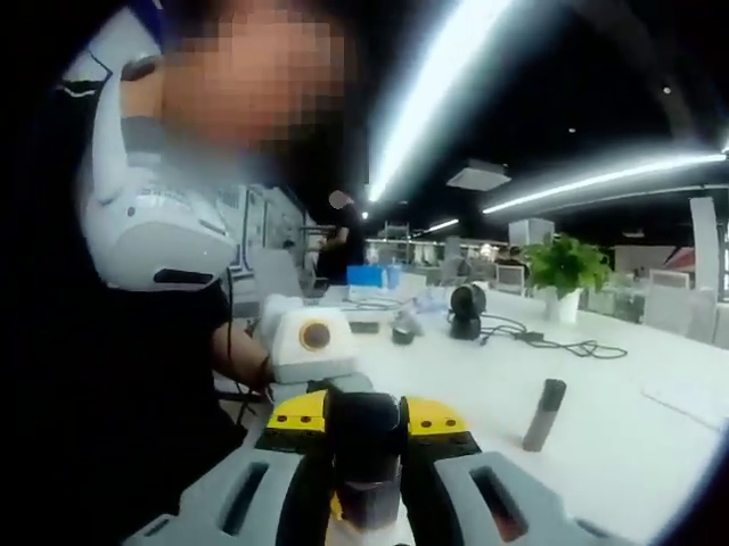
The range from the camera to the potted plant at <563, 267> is 60.7 cm.
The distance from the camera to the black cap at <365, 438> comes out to 7.8 cm.
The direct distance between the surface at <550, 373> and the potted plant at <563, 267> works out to 44.9 cm.
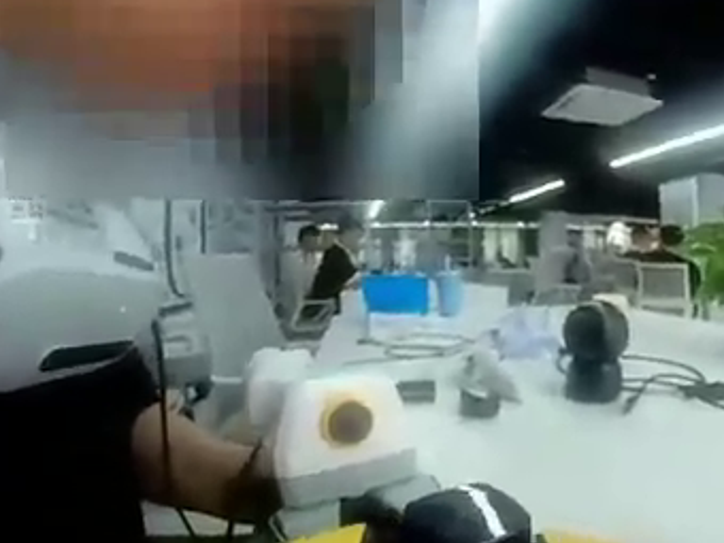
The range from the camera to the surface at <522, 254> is 529.9 cm.
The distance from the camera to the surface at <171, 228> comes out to 273.4 cm.
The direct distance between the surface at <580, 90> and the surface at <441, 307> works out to 285.6 cm.
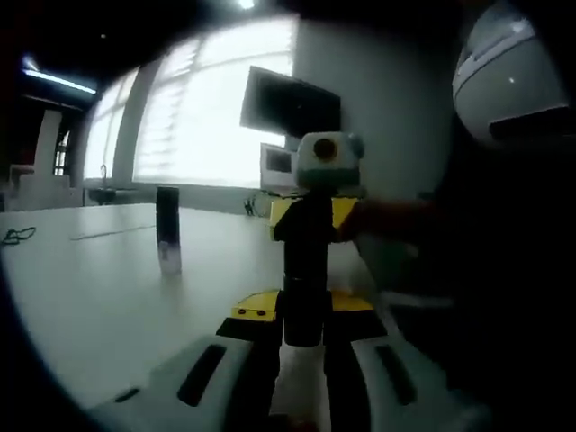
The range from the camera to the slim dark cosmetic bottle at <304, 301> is 10.9 cm.
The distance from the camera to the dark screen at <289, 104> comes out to 93.6 cm.
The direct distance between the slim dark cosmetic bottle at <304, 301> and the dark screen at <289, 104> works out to 103.5 cm.
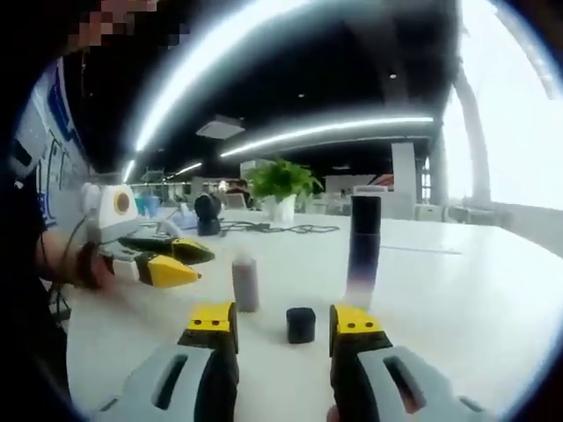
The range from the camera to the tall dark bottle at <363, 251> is 16.4 cm.
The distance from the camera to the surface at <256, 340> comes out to 13.4 cm.
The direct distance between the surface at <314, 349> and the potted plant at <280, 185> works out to 78.4 cm.
